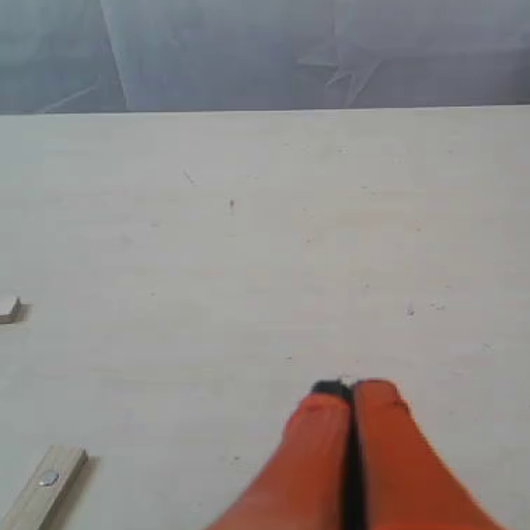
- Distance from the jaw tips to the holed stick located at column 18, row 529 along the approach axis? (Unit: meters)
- 0.137 m along the approach axis.
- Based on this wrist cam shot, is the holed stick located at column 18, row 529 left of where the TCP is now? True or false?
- True.
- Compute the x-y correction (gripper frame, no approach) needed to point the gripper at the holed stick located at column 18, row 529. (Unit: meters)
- It's 0.142 m to the left and 0.145 m down in the gripper's frame.
